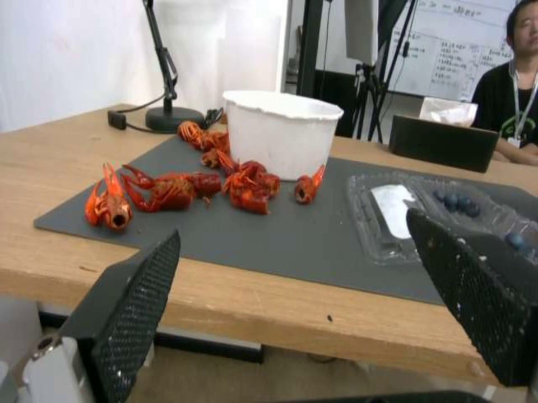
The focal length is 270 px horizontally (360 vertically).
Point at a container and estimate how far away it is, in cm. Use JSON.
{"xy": [279, 130], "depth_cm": 42.8}
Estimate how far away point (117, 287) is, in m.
0.081
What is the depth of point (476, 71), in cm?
245.0
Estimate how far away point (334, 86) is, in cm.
264.1
